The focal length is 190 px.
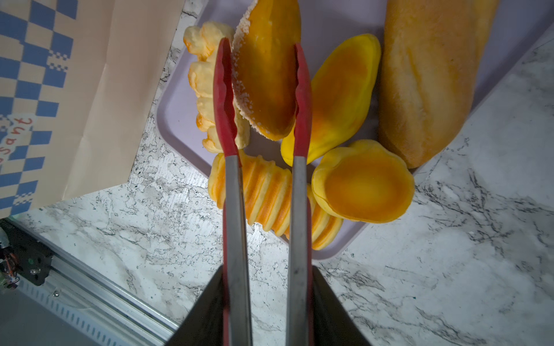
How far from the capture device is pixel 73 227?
1.002ft

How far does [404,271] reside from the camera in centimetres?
22.6

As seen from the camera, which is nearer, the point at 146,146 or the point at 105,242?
the point at 146,146

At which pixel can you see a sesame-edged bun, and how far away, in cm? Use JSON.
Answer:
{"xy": [267, 75], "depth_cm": 11.7}

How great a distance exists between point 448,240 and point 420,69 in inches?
7.01

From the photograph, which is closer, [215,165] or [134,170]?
[215,165]

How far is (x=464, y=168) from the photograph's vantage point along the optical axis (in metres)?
0.198

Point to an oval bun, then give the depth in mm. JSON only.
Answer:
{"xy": [341, 89], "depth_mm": 163}

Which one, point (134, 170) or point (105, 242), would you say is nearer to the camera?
point (134, 170)

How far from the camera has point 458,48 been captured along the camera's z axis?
0.137 metres

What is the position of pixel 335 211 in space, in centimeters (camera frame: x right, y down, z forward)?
(5.6, 3.5, 16.2)

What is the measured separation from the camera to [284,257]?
25.0 centimetres

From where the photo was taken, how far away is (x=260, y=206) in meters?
0.188

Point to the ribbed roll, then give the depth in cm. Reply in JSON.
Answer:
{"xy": [265, 192], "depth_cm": 18.7}

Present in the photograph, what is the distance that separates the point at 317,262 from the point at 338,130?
16.2 cm

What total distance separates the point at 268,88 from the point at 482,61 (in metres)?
0.211

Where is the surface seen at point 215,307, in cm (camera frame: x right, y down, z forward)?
(-2.0, 5.0, 7.3)

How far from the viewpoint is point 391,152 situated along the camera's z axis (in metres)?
0.167

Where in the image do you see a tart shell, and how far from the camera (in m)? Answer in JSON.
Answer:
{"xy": [364, 185], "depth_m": 0.164}

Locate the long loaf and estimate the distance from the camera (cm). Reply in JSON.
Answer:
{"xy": [428, 75], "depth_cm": 14.6}

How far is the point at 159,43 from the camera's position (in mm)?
209

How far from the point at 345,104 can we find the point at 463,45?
0.277 feet

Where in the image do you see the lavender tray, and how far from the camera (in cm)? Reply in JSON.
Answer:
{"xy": [177, 114], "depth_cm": 23.9}
